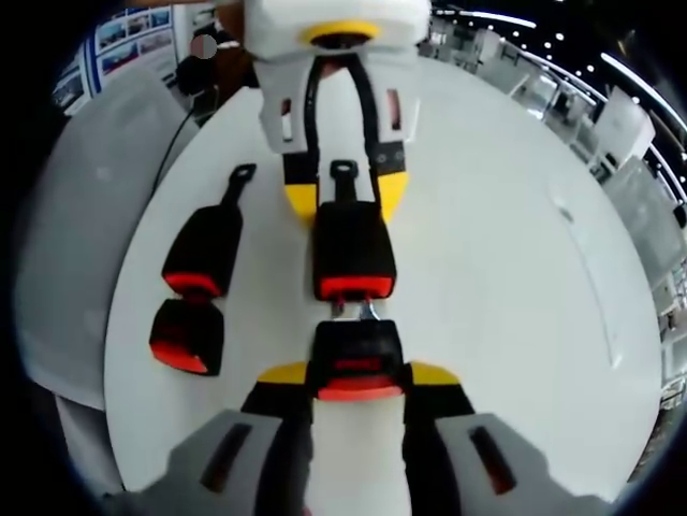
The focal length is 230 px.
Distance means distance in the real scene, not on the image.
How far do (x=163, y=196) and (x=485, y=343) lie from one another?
36.9 cm

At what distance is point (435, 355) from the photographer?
0.464 feet

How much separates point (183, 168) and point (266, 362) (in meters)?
0.277

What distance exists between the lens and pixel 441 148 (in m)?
0.275

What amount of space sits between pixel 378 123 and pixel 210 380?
0.199 m

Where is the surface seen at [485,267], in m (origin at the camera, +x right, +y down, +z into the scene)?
(0.123, 0.004, 0.181)

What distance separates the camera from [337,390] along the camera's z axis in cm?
10.6

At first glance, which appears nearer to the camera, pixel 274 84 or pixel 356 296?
pixel 274 84

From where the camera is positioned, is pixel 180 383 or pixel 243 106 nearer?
pixel 180 383

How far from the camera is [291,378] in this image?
0.087 metres

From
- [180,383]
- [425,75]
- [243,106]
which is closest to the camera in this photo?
[180,383]

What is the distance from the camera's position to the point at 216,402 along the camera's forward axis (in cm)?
11.2

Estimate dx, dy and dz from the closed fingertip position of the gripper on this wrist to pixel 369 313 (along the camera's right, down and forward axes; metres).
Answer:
(0.008, -0.029, 0.019)

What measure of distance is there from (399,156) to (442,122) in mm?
303

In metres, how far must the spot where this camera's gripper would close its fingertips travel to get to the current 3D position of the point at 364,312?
0.036

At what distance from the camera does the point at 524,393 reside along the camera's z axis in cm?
12.3

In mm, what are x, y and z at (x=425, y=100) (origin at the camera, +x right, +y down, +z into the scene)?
(165, -359, 388)

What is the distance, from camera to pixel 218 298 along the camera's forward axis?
15.0cm

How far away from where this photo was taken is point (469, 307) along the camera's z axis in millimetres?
160

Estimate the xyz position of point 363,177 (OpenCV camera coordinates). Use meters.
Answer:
(0.013, -0.088, 0.223)

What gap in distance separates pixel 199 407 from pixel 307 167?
0.592 ft

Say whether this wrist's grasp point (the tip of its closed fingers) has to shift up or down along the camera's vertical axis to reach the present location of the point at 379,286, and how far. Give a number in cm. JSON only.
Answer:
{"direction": "up", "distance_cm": 4.7}

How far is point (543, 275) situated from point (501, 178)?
0.508 feet

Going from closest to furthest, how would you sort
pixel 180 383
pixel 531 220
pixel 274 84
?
pixel 274 84 → pixel 180 383 → pixel 531 220

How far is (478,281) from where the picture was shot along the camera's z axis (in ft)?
0.567

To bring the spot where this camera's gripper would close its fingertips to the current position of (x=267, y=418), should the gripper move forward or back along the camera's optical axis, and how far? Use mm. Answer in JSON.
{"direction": "back", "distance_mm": 65}

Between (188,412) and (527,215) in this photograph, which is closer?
(188,412)
